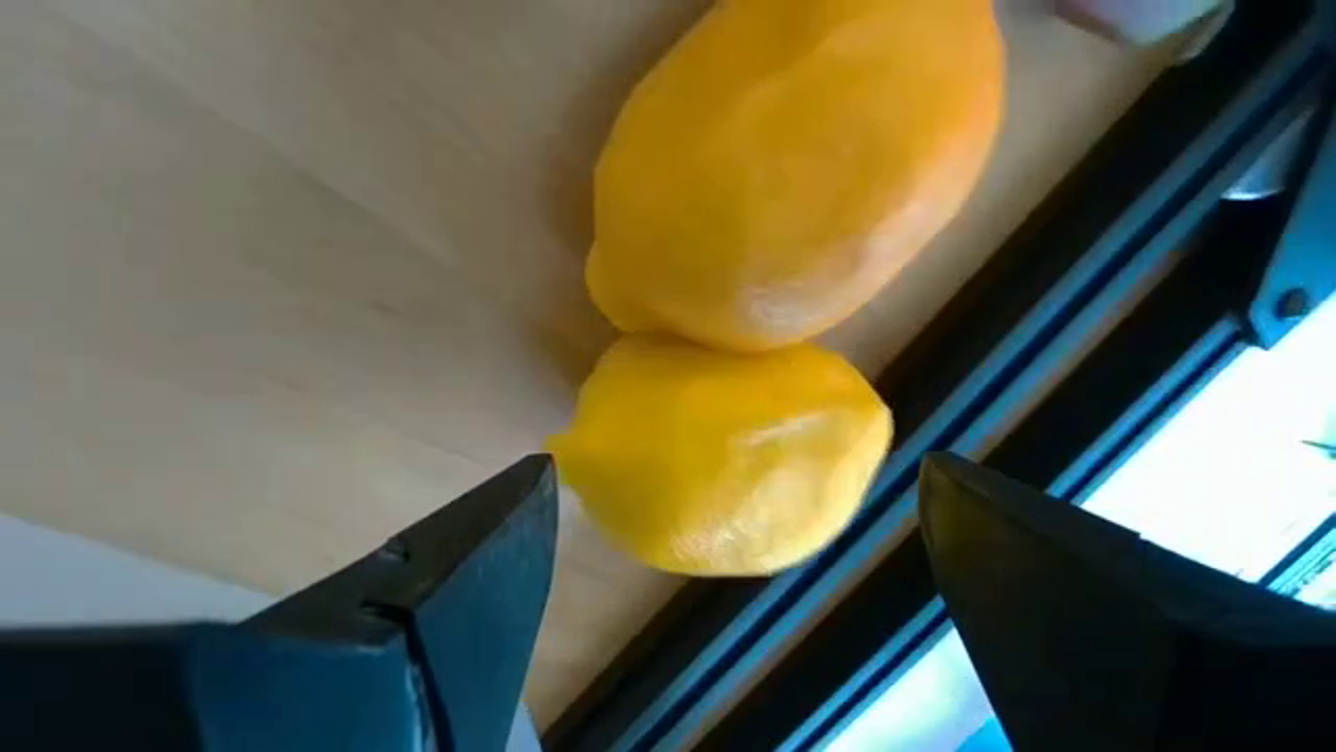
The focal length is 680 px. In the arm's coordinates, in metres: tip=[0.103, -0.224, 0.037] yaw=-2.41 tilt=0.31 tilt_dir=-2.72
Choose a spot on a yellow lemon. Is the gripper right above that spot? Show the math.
Yellow lemon: pixel (721, 460)
Spot straight below the gripper: (716, 470)
Gap right in the picture ≈ 0.001 m
Gap up in the picture ≈ 0.001 m
Picture right, in the arm's axes = (cos(yaw), sin(yaw)) = (cos(-2.41), sin(-2.41)) = (-0.744, -0.668)
Picture up, in the arm's axes = (-sin(yaw), cos(yaw)) = (0.668, -0.744)
Move = gap right · picture right + gap up · picture up = 0.001 · (-0.744, -0.668) + 0.001 · (0.668, -0.744) = (0.000, -0.001) m
New position = tip + move = (0.103, -0.224) + (0.000, -0.001) = (0.103, -0.225) m
Distance to move = √(0.000² + (-0.001)²) = 0.001 m
Lined up (within 0.02 m)? 0.001 < 0.02, so yes
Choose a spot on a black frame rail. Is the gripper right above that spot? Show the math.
Black frame rail: pixel (1088, 272)
Spot straight below the gripper: (716, 470)
Gap right in the picture ≈ 0.099 m
Gap up in the picture ≈ 0.019 m
Picture right, in the arm's axes = (cos(yaw), sin(yaw)) = (cos(-2.41), sin(-2.41)) = (-0.744, -0.668)
Picture up, in the arm's axes = (-sin(yaw), cos(yaw)) = (0.668, -0.744)
Move = gap right · picture right + gap up · picture up = 0.099 · (-0.744, -0.668) + 0.019 · (0.668, -0.744) = (-0.061, -0.080) m
New position = tip + move = (0.103, -0.224) + (-0.061, -0.080) = (0.042, -0.304) m
Distance to move = √((-0.061)² + (-0.080)²) = 0.101 m
Lined up (within 0.02 m)? 0.101 ≥ 0.02, so no
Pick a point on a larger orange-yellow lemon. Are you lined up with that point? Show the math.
Larger orange-yellow lemon: pixel (802, 157)
Spot straight below the gripper: (716, 470)
Gap right in the picture ≈ 0.010 m
Gap up in the picture ≈ 0.050 m
Picture right, in the arm's axes = (cos(yaw), sin(yaw)) = (cos(-2.41), sin(-2.41)) = (-0.744, -0.668)
Picture up, in the arm's axes = (-sin(yaw), cos(yaw)) = (0.668, -0.744)
Move = gap right · picture right + gap up · picture up = 0.010 · (-0.744, -0.668) + 0.050 · (0.668, -0.744) = (0.026, -0.044) m
New position = tip + move = (0.103, -0.224) + (0.026, -0.044) = (0.129, -0.268) m
Distance to move = √(0.026² + (-0.044)²) = 0.051 m
Lined up (within 0.02 m)? 0.051 ≥ 0.02, so no
